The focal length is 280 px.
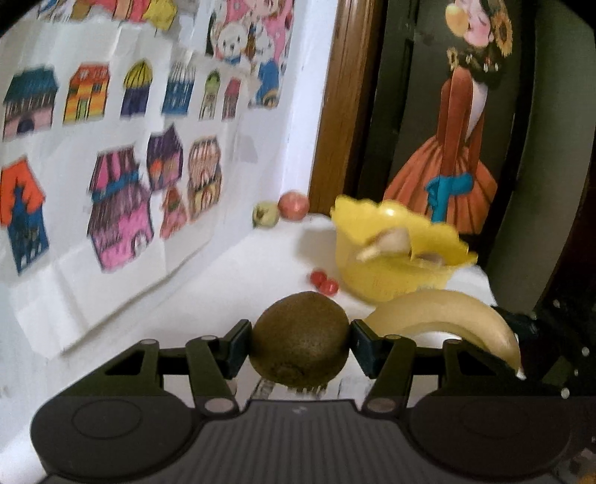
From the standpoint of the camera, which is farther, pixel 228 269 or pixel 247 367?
pixel 228 269

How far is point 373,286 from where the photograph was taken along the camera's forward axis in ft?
1.10

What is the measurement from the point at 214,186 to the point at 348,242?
198mm

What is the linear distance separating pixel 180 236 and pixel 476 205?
112.4 centimetres

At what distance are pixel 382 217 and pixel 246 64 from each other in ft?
1.10

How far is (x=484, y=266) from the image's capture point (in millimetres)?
1418

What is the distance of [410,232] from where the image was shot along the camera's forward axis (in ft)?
1.49

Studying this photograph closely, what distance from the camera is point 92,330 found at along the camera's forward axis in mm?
208

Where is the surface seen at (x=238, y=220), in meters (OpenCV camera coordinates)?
(-0.110, -0.067, 0.482)

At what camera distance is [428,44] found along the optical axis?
0.61 meters

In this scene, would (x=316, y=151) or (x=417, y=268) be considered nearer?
(x=417, y=268)

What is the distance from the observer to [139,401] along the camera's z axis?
0.06 metres

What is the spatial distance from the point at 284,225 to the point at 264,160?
140 mm

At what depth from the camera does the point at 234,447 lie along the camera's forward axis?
4.5 cm

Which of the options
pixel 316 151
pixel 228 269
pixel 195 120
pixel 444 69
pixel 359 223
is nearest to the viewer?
pixel 195 120

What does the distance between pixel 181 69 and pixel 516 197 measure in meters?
1.67

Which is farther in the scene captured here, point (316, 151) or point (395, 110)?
point (395, 110)

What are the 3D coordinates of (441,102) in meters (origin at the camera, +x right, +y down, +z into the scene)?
(0.469, -0.517, 0.721)

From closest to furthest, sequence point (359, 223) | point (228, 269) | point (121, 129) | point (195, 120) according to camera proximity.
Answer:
1. point (121, 129)
2. point (195, 120)
3. point (228, 269)
4. point (359, 223)

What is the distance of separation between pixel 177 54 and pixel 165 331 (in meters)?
0.29

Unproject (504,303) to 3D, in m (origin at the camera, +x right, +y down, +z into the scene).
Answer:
(1.075, 0.235, 1.150)

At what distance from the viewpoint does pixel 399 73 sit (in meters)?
0.65

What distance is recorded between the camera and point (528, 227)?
104.1 centimetres
